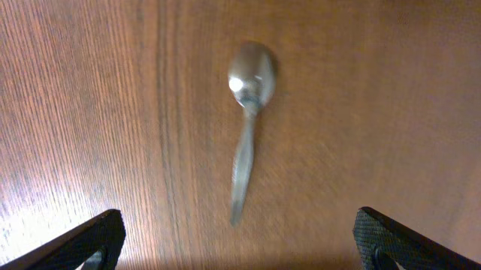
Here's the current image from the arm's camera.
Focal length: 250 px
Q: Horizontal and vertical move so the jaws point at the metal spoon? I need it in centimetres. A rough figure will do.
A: 1 cm to the right, 4 cm up
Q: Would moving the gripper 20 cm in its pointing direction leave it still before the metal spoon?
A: No
